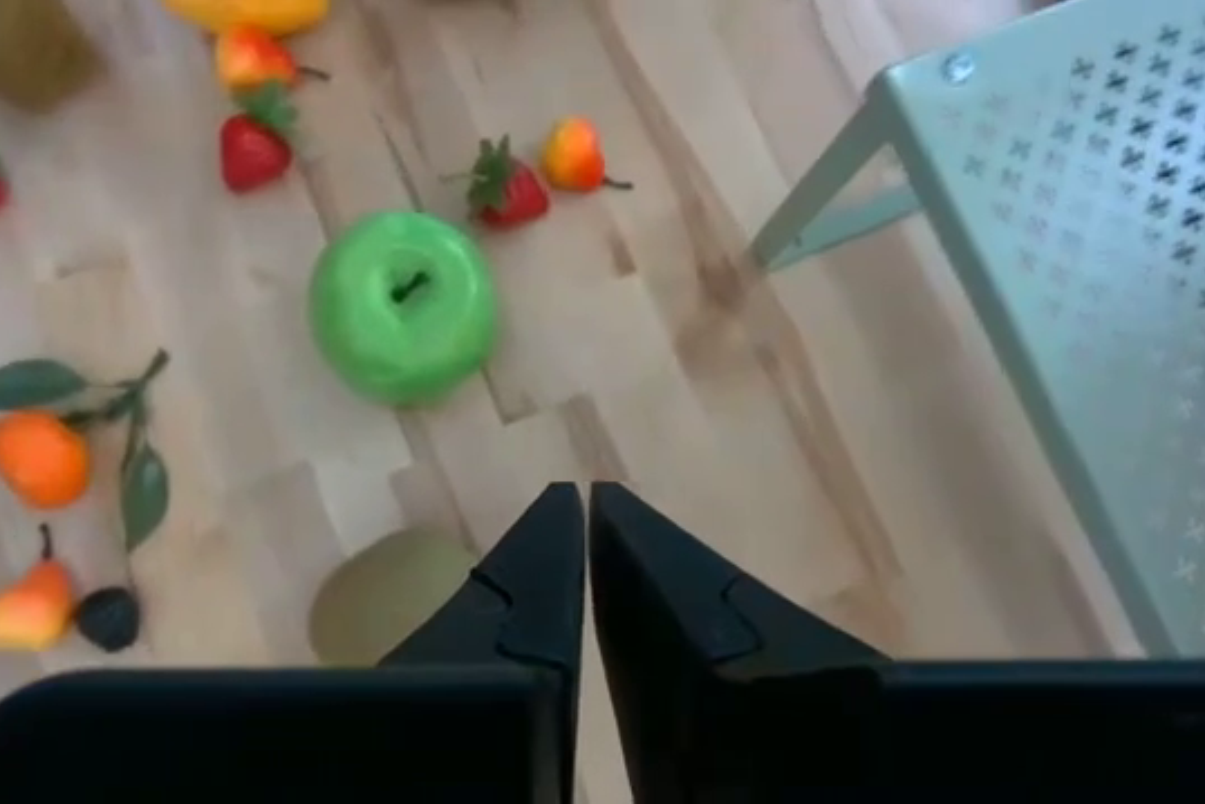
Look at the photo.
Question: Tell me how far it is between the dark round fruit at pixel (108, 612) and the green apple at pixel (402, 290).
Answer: 18.0 cm

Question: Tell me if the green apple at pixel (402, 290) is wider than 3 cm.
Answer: Yes

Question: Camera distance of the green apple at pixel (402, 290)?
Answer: 27.7 cm

